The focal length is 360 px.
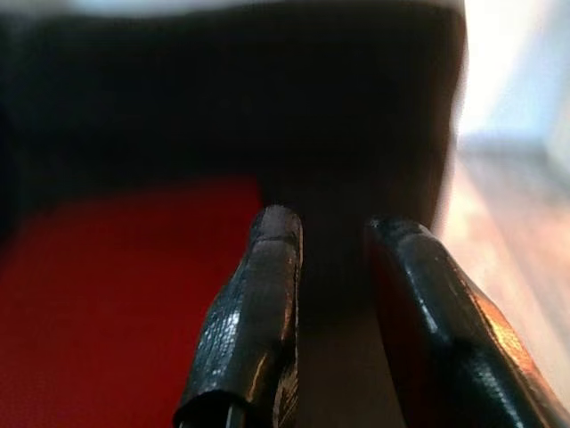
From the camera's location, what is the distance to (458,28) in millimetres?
438
